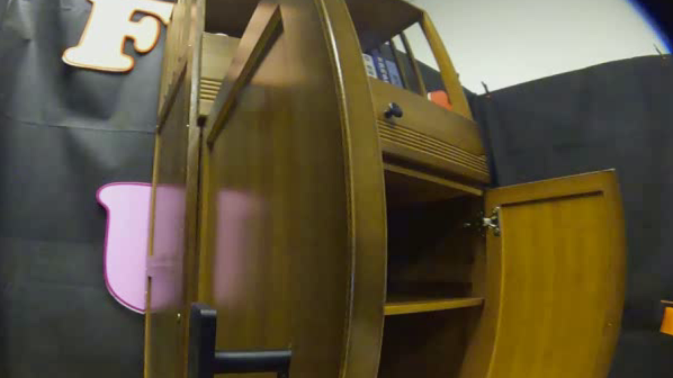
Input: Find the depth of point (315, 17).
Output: 0.161 metres.
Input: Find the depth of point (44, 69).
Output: 0.512 metres.
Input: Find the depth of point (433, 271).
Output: 0.706 metres.
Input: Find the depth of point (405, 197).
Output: 0.651 metres.
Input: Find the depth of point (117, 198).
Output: 0.545 metres.
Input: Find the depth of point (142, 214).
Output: 0.566 metres.
